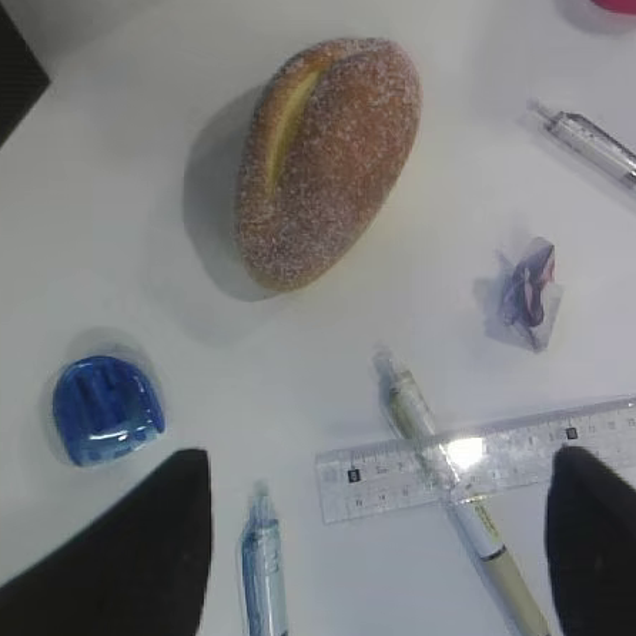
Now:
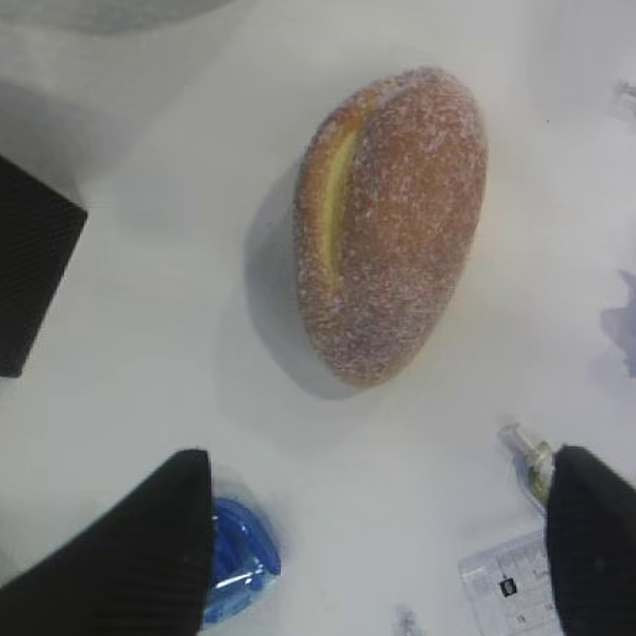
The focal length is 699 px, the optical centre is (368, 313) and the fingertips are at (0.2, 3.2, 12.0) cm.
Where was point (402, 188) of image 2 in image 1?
[348, 128]
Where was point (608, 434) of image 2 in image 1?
[455, 375]
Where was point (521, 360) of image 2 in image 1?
[404, 302]
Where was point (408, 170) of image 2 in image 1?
[355, 115]
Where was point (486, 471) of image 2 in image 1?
[356, 386]
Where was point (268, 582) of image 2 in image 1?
[151, 438]
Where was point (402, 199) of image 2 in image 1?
[345, 137]
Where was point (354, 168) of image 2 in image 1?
[311, 102]
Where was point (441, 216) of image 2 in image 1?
[373, 159]
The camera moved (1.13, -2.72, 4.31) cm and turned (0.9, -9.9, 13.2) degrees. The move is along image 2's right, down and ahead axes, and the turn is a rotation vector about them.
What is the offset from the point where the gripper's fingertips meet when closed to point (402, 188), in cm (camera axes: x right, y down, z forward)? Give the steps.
In image 1: (348, 128)
Lens distortion: small
With the camera's turn undone = (348, 128) rotated by (-0.9, 9.9, -13.2) degrees = (427, 134)
Parallax in y = 134 - 188 = -54 px
Pixels from centre = 134 - 313 = -179 px
Depth = (focal length · move down - pixels from centre · move ahead) / parallax = (699 · (-2.72) - (-179) · 4.31) / (-54) = (-1901.28 - (-771.49)) / (-54) = -1129.79 / (-54) = 20.9 cm
Right of the camera = (x - centre x) · depth / focal length = (402 - 368) · 20.9 / 699 = 1.0 cm
Down from the camera = (y - centre y) · depth / focal length = (188 - 313) · 20.9 / 699 = -3.7 cm
Offset = (right, down, depth) - fingertips = (1.0, -3.7, 20.9) - (0.2, 3.2, 12.0) = (0.8, -6.9, 8.9) cm
Between the fingers? no
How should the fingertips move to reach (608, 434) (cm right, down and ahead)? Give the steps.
In image 1: (455, 375)
Lens distortion: small
With the camera's turn undone = (455, 375) rotated by (-0.9, 9.9, -13.2) degrees = (595, 352)
Parallax in y = 352 - 434 = -82 px
Pixels from centre = 352 - 313 = 39 px
Depth = (focal length · move down - pixels from centre · move ahead) / parallax = (699 · (-2.72) - 39 · 4.31) / (-82) = (-1901.28 - 168.09) / (-82) = -2069.37 / (-82) = 25.2 cm
Right of the camera = (x - centre x) · depth / focal length = (608 - 368) · 25.2 / 699 = 8.7 cm
Down from the camera = (y - centre y) · depth / focal length = (434 - 313) · 25.2 / 699 = 4.4 cm
Offset = (right, down, depth) - fingertips = (8.7, 4.4, 25.2) - (0.2, 3.2, 12.0) = (8.5, 1.2, 13.2) cm
Between the fingers? no
